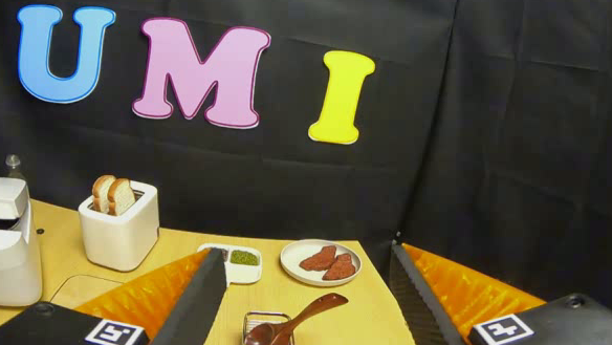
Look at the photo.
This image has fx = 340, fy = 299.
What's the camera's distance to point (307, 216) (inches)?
Roughly 42.0 in.
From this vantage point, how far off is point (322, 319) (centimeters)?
61.5 cm.
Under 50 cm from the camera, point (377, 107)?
no
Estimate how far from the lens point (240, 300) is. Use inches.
25.5 in, roughly.
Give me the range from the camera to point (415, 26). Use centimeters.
Close to 96.5 cm.
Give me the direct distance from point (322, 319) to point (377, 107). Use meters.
That's roughly 0.713 m.
